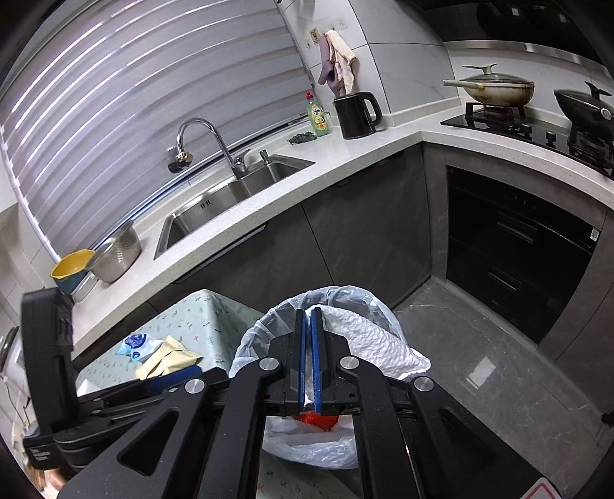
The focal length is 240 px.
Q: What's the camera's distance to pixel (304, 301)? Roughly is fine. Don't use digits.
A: Thirty-seven centimetres.
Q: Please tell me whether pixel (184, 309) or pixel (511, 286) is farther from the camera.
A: Pixel (511, 286).
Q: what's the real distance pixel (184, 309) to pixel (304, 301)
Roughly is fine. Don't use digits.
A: Thirty centimetres.
